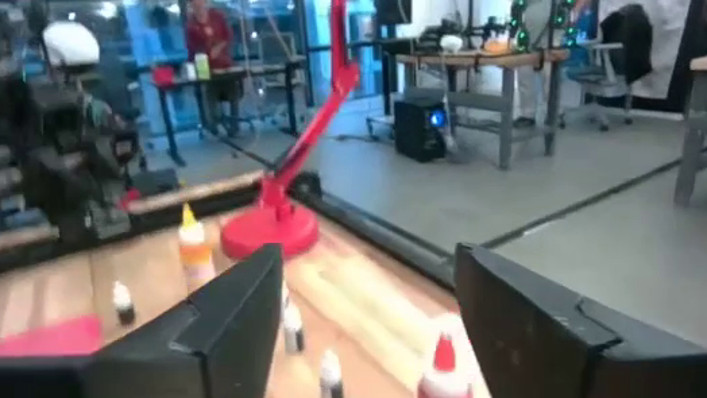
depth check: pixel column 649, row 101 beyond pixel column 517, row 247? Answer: yes
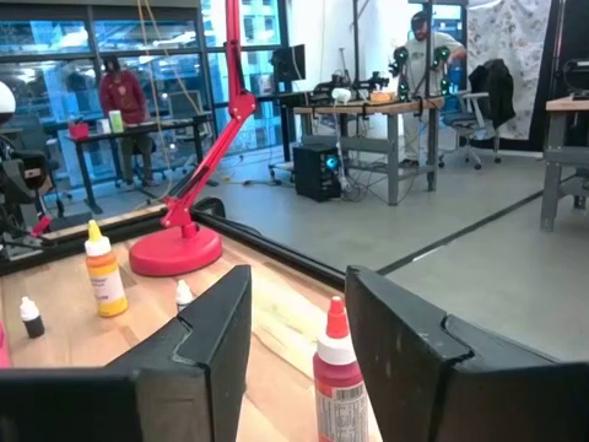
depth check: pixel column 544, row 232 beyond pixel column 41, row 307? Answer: yes
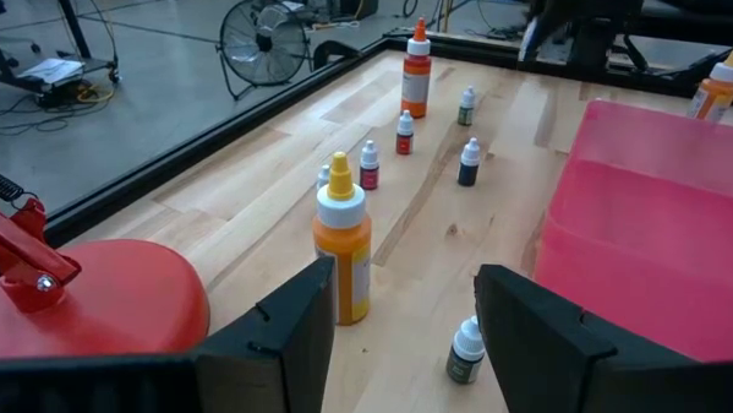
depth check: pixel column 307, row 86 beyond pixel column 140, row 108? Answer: no
